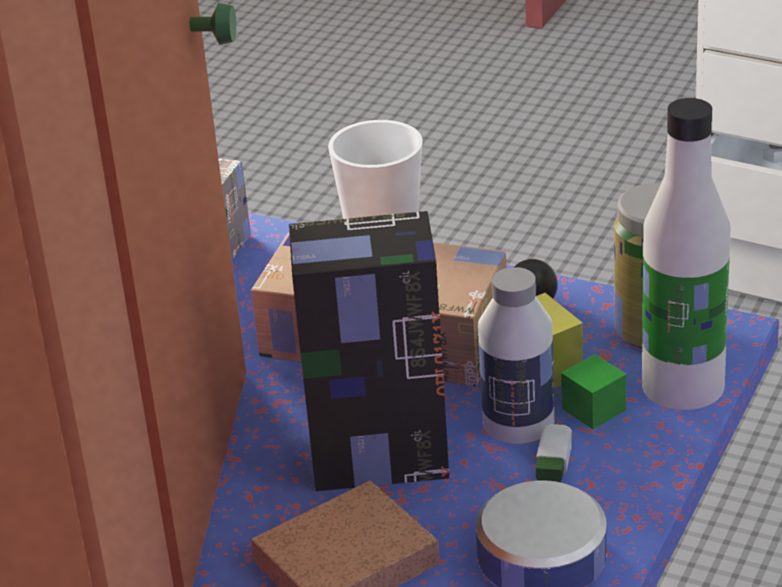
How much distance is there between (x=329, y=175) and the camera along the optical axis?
137.84 inches

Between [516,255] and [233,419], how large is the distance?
1850 millimetres

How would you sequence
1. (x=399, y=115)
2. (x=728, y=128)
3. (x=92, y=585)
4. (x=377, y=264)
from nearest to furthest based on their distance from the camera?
(x=92, y=585), (x=377, y=264), (x=728, y=128), (x=399, y=115)

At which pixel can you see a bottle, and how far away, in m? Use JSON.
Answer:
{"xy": [515, 360], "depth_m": 1.357}

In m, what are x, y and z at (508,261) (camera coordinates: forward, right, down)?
(3.235, 0.195, -0.054)

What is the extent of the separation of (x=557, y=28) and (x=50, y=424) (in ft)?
10.376

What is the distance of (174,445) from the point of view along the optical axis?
123.9 cm

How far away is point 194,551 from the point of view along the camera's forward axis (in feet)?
4.256

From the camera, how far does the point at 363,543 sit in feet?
4.222

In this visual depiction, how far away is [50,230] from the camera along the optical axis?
833mm

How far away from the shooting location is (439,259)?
148.8cm

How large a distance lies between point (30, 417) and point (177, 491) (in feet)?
1.338

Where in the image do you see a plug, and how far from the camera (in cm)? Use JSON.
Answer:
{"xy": [554, 452], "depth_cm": 136.0}

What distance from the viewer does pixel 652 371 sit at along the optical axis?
1.415 meters

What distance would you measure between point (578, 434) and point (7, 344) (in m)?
0.654

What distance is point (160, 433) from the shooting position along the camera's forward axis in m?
1.201

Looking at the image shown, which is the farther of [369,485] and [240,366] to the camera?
[240,366]

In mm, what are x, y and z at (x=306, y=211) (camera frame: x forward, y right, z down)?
(3405, -146, -142)

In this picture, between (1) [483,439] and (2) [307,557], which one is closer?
(2) [307,557]
